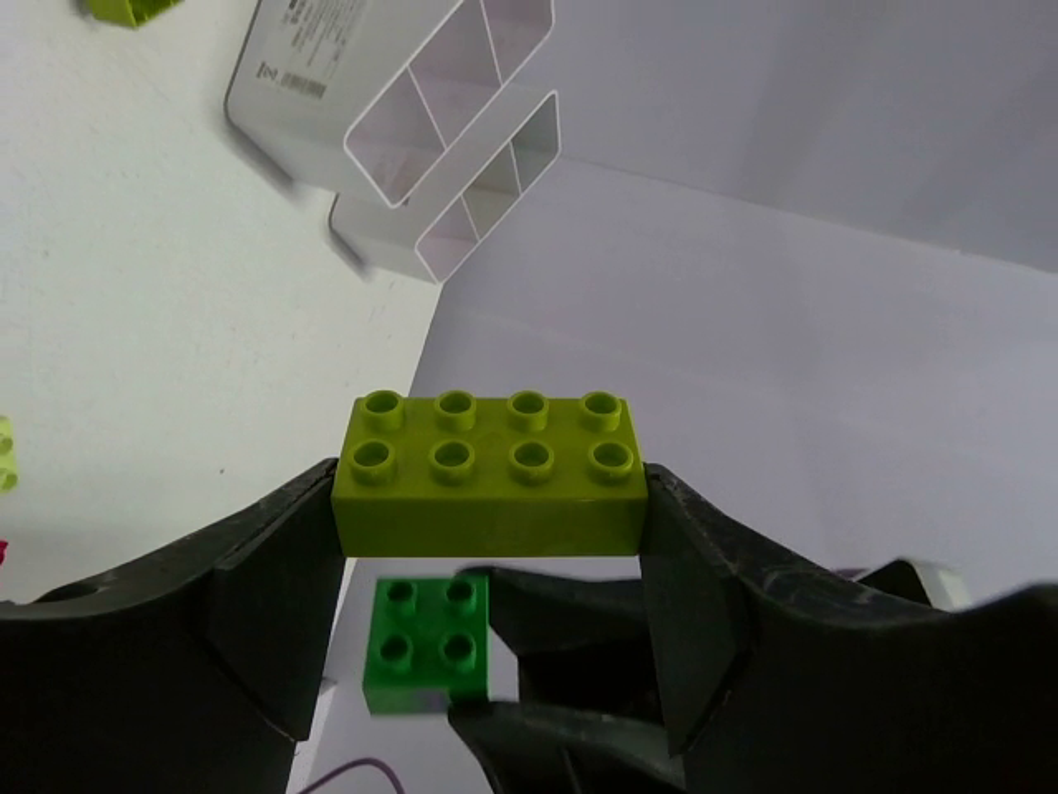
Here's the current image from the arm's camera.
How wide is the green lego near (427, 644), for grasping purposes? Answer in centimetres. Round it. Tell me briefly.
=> The green lego near (427, 644): about 3 centimetres.
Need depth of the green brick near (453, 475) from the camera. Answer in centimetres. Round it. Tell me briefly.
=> Looks like 13 centimetres.
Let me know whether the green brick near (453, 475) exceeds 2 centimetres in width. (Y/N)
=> Y
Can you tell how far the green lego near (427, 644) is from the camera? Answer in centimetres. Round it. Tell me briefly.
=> It's roughly 17 centimetres from the lens.
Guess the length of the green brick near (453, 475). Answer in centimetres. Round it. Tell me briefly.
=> It's 6 centimetres long.
